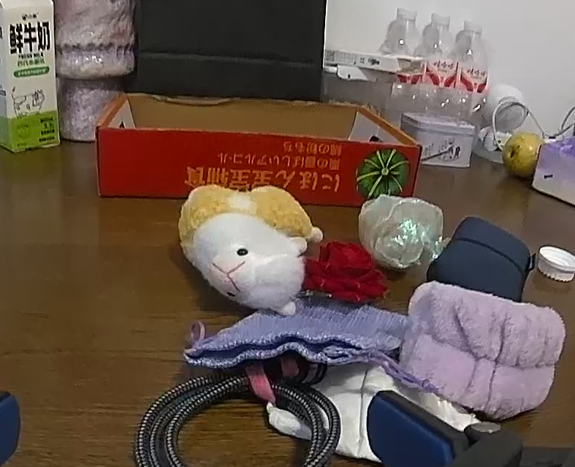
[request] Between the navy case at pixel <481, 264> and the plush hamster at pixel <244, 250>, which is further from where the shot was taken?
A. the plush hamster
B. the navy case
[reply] B
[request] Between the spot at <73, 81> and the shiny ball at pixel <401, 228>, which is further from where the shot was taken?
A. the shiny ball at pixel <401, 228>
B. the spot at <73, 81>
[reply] B
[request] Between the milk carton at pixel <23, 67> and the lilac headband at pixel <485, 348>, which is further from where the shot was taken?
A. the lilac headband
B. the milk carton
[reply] B
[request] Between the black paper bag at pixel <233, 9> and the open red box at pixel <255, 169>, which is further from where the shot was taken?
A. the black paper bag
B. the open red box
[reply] A
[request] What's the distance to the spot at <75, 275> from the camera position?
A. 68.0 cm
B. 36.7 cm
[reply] B
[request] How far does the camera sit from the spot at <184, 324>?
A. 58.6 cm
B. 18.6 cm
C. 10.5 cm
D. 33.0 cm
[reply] D
